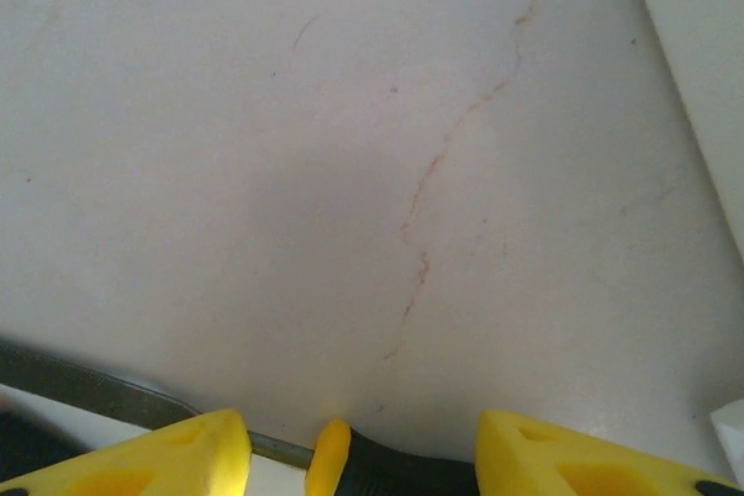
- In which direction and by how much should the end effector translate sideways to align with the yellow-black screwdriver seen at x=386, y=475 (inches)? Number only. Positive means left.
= -0.2
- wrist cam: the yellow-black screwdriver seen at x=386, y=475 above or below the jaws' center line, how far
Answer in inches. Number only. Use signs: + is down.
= 0.4
